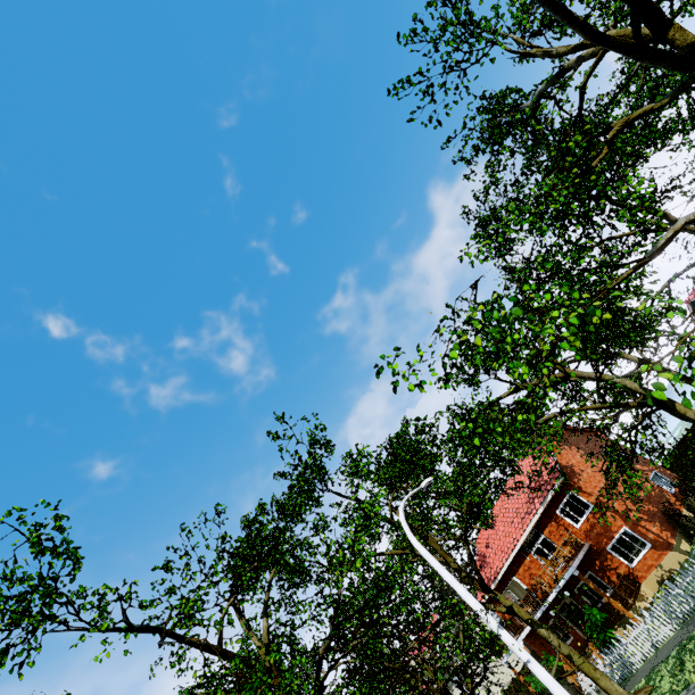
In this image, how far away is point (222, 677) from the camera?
26.8 feet

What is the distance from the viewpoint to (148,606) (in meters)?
9.15

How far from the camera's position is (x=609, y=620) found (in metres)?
22.6

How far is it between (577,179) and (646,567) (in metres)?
23.4

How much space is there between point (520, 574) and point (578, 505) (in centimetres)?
746

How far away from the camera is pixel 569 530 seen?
23.7 metres

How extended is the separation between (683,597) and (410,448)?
1394 centimetres

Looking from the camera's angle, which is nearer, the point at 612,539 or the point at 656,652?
the point at 656,652

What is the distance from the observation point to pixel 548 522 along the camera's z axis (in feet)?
80.5

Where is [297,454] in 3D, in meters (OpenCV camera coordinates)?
(-2.01, 4.24, 14.38)

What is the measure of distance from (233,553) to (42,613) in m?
6.70

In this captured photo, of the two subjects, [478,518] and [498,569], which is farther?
[498,569]

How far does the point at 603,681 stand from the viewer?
15.0 m

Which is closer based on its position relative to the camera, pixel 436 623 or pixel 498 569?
pixel 436 623

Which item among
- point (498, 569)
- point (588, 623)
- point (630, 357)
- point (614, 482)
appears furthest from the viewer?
point (498, 569)

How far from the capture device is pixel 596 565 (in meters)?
22.8

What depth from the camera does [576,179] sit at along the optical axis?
346 inches

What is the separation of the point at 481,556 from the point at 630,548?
10736 millimetres

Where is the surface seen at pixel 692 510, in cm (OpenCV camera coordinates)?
(2058, 975, 2221)

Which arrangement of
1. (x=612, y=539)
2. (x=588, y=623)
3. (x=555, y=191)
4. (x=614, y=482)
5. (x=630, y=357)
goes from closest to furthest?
(x=555, y=191) → (x=614, y=482) → (x=588, y=623) → (x=612, y=539) → (x=630, y=357)

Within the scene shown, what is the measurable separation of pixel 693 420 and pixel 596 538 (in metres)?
12.5

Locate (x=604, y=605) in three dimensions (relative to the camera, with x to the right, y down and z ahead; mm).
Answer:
(14504, 14627, 20928)

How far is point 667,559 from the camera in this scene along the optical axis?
20221mm
